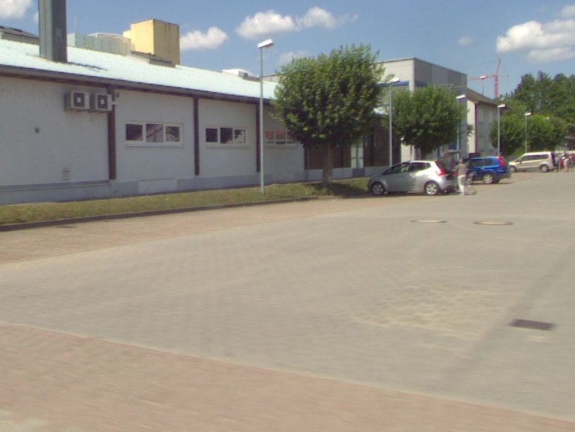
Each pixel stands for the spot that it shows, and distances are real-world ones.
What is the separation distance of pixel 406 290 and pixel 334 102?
21380 millimetres

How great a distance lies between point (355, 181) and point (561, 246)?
25.4 meters

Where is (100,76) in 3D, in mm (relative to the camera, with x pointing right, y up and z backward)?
(-6312, 4555, -20282)

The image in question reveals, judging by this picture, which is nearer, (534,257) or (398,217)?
(534,257)

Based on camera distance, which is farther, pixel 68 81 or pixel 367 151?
pixel 367 151

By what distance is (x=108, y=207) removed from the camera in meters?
17.3

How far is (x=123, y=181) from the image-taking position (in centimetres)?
2171

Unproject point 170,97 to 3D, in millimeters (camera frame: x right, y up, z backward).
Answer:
(-4557, 4419, -23831)

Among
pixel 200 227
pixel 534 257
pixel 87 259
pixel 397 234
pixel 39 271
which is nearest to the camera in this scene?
pixel 39 271

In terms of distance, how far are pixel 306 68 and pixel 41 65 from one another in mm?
13225

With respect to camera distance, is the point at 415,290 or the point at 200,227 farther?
the point at 200,227

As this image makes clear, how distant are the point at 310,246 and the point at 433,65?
4809 cm

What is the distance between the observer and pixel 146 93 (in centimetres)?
2265

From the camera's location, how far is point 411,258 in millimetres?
9633

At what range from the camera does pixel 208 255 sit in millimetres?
9709

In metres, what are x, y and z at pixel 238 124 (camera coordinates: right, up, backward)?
(-2.22, 4.00, -28.45)

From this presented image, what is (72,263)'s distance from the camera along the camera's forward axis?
8.79 meters

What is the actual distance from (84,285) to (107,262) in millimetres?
1811

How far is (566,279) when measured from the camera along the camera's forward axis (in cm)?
805

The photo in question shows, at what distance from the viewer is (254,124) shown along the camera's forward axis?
97.3 feet

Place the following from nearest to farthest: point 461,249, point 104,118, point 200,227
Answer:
point 461,249, point 200,227, point 104,118

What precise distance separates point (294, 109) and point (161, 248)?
17.9 meters

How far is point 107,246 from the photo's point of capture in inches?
421
